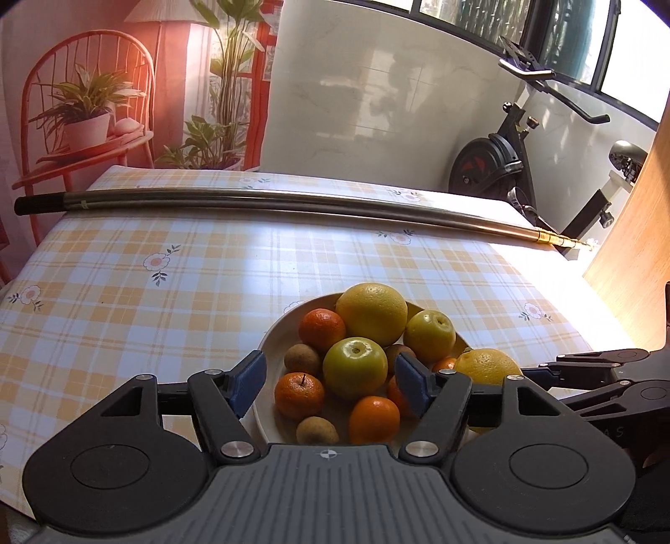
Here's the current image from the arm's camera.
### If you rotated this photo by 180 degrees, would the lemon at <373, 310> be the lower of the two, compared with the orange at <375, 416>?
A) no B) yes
B

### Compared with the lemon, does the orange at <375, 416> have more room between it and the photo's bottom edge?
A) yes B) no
B

